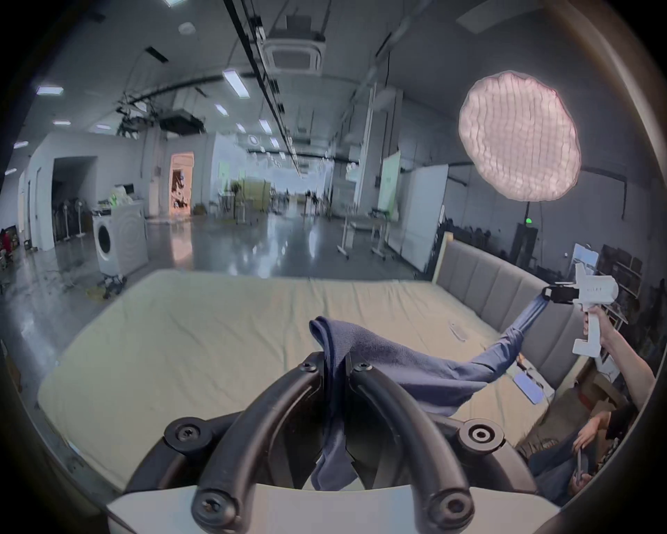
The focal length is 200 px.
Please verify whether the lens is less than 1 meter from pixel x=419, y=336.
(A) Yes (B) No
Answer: A
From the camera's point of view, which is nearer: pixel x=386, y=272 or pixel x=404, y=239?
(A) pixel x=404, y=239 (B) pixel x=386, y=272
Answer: B
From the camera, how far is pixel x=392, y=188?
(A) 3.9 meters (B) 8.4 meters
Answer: A
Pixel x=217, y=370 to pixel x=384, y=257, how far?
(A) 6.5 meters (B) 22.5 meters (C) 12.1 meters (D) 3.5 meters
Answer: D
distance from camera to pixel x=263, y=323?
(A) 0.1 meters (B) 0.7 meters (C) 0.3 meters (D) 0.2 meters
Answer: B
